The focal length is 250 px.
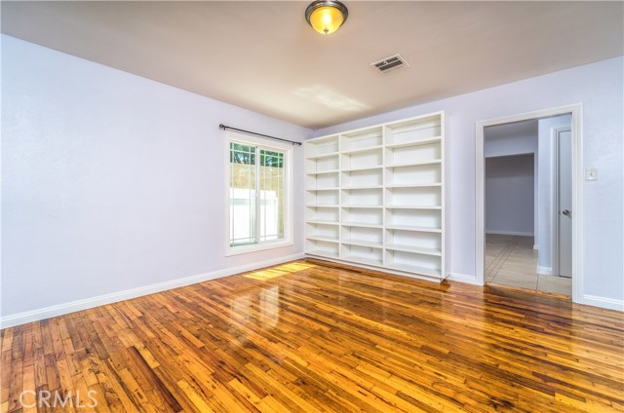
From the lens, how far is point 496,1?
5.90 feet

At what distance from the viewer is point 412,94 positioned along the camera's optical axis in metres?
3.41

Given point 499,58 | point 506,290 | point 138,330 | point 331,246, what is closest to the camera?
point 138,330

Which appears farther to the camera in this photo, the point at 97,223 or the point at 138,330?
the point at 97,223

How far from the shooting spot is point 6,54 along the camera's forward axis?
2209 mm

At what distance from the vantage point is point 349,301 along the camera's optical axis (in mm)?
2766

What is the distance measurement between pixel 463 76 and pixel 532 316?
2.64 m

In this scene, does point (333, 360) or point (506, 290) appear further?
point (506, 290)

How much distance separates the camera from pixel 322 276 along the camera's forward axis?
372 centimetres

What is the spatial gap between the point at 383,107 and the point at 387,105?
0.09m

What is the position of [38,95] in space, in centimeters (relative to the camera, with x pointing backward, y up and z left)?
(-235, 104, 258)

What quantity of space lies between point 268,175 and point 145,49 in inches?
95.6

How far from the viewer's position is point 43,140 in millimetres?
2369

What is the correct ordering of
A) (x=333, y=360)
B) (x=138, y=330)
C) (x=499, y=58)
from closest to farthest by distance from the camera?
(x=333, y=360)
(x=138, y=330)
(x=499, y=58)

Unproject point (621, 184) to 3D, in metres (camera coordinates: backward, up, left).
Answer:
(-2.50, 0.22, -3.11)

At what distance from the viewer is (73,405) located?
1.37 m

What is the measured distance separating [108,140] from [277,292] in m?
2.54

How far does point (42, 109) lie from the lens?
2365 mm

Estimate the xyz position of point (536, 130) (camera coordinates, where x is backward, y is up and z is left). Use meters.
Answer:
(-5.75, 1.77, -5.19)

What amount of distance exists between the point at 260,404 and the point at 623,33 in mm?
4008

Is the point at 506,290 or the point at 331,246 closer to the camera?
the point at 506,290

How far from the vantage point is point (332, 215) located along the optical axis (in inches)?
191

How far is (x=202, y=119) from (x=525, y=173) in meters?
9.92
